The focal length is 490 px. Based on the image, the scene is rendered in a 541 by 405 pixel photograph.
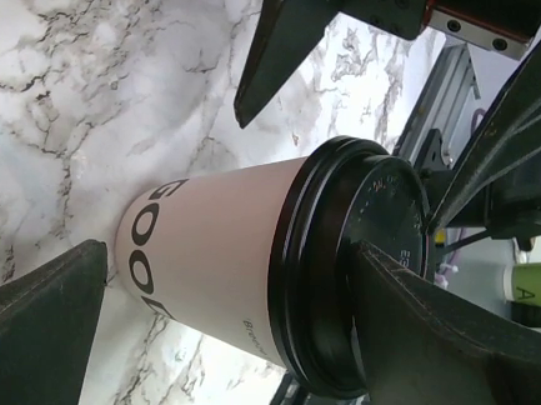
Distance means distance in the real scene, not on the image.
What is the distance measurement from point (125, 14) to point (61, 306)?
167 millimetres

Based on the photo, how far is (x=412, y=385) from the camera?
95mm

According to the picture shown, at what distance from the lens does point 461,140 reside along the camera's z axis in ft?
2.262

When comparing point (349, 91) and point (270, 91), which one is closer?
point (270, 91)

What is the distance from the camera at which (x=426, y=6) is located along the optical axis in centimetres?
20.1

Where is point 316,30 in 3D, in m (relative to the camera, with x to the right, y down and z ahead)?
(0.020, -0.075, 0.213)

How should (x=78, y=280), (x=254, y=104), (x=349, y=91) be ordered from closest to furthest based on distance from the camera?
1. (x=78, y=280)
2. (x=254, y=104)
3. (x=349, y=91)

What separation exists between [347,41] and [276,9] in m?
0.265

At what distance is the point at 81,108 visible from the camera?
0.210 meters

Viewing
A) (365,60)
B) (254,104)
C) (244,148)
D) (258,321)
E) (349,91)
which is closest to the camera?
(258,321)

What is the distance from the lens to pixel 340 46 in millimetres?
416

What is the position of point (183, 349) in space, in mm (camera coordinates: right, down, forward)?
(-46, 76, 254)

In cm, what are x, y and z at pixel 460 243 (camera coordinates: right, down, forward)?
(19.1, 4.1, 50.5)

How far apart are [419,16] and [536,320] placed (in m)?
0.822

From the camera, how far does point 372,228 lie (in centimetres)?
15.8

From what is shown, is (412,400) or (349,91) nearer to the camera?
(412,400)

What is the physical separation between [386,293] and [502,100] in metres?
0.080

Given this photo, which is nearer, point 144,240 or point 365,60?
point 144,240

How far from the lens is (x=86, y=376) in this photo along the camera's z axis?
0.208m

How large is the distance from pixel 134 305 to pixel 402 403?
0.519ft

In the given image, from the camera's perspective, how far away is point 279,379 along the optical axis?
1.058ft

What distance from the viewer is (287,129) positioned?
1.125 feet
